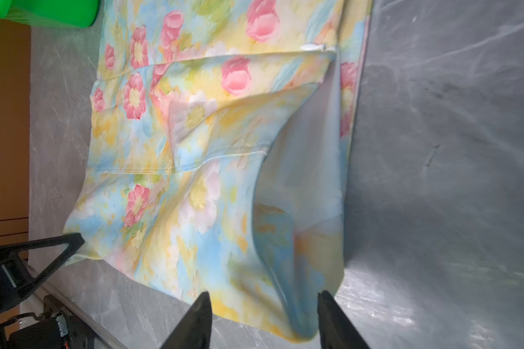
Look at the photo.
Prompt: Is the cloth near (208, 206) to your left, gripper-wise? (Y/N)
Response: Y.

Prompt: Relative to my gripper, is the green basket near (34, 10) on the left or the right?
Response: Left.

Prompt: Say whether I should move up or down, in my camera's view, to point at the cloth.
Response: Up.

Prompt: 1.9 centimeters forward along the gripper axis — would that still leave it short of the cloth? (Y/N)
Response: Y.

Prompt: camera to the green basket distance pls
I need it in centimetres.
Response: Roughly 27.7 centimeters.

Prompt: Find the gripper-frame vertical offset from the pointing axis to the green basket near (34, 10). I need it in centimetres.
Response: Up: 14.7 centimeters.

